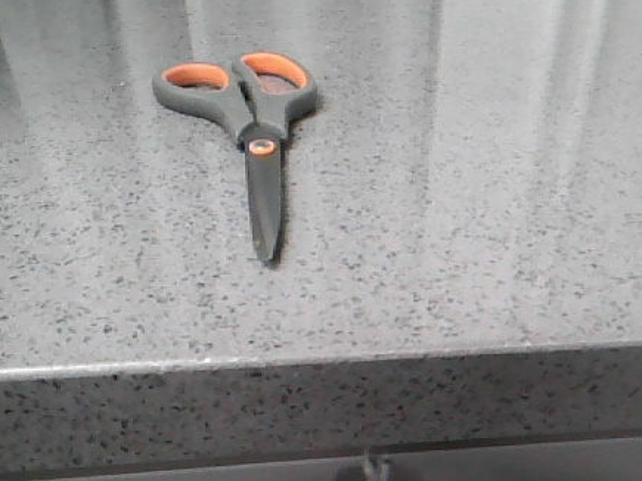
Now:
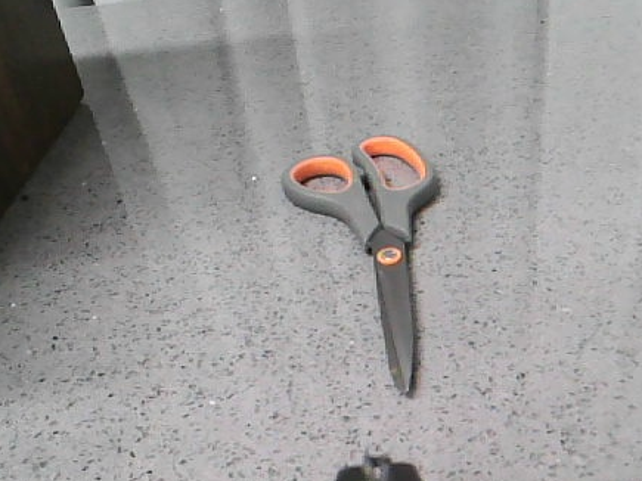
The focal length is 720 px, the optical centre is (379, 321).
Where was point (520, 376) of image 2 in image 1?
[390, 255]
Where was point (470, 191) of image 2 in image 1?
[352, 107]
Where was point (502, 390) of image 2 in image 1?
[371, 265]
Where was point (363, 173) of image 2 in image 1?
[242, 80]
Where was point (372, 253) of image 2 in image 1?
[244, 146]
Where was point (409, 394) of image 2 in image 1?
[272, 266]
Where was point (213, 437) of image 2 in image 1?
[43, 297]
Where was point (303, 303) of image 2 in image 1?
[163, 187]
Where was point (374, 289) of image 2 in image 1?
[243, 179]
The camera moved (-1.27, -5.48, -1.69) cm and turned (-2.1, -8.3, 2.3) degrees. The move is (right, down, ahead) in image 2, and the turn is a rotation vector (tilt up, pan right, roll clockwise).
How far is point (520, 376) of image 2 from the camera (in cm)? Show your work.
Same point in image 1: (390, 255)
Lens distortion: small
Corrected for the turn = (390, 255) rotated by (2.1, 8.3, -2.3) degrees = (492, 225)
Parallax in y = 225 - 376 = -151 px
Pixels from centre = 225 - 321 = -96 px
Depth = (focal length · move down - pixels from centre · move ahead) / parallax = (720 · (-5.48) - (-96) · (-1.69)) / (-151) = (-3945.6 - 162.24) / (-151) = -4107.84 / (-151) = 27.2 cm
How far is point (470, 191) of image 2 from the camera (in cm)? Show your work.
Same point in image 1: (352, 107)
Lens distortion: small
Corrected for the turn = (352, 107) rotated by (2.1, 8.3, -2.3) degrees = (448, 76)
Parallax in y = 76 - 191 = -115 px
Pixels from centre = 76 - 321 = -245 px
Depth = (focal length · move down - pixels from centre · move ahead) / parallax = (720 · (-5.48) - (-245) · (-1.69)) / (-115) = (-3945.6 - 414.05) / (-115) = -4359.65 / (-115) = 37.9 cm
